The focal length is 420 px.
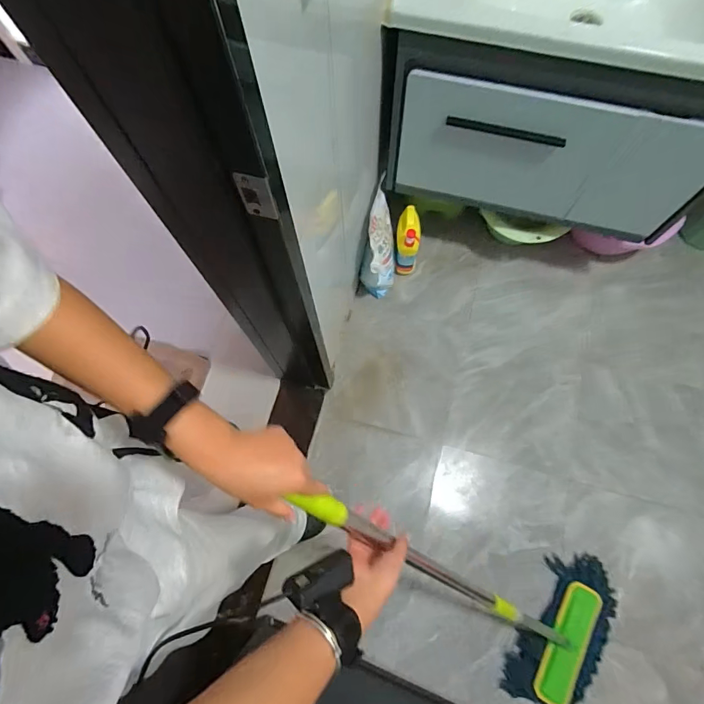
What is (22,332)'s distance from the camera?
1.028 feet

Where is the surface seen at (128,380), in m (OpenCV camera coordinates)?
(-0.186, 0.024, 0.352)

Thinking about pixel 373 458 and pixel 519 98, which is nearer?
pixel 519 98

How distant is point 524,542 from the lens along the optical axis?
1.290 meters

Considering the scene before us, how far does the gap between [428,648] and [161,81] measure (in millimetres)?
1437

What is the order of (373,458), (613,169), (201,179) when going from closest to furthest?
(201,179) → (613,169) → (373,458)

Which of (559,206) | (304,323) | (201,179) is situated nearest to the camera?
(201,179)

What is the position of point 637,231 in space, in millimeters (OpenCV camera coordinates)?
(802, -340, 1187)

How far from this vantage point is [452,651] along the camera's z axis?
121.3 centimetres

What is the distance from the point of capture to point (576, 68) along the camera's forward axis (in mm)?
810

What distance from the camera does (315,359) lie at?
4.603 feet

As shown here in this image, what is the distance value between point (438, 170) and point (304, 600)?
3.664 ft

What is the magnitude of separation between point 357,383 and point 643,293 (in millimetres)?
1091

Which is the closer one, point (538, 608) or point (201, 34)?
point (201, 34)

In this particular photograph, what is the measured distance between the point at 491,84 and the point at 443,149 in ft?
0.723

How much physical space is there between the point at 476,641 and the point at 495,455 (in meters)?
0.532

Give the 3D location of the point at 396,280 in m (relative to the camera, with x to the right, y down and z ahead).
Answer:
(0.160, -0.255, 1.503)

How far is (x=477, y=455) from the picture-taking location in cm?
137.1

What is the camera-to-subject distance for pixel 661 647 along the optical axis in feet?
3.957

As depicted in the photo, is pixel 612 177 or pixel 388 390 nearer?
pixel 612 177

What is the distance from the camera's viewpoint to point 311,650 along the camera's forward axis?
1.218ft

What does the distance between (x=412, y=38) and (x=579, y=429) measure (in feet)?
3.982

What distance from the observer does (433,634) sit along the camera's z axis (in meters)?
1.224
